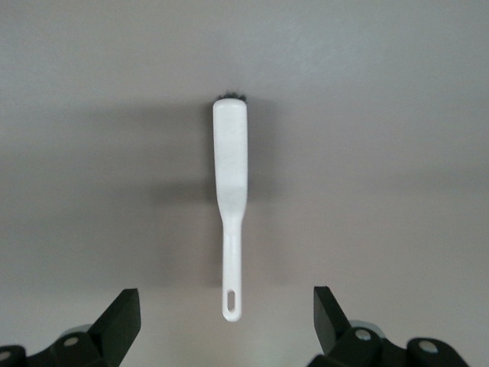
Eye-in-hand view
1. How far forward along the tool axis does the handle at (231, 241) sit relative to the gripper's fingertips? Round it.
0.21 meters
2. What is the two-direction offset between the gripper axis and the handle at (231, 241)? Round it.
left: 0.01 meters, then down: 0.04 meters
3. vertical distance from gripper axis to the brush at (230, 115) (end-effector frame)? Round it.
up: 0.12 meters
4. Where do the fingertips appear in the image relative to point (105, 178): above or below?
below
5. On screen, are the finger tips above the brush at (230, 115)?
no
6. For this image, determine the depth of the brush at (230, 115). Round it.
0.32 meters
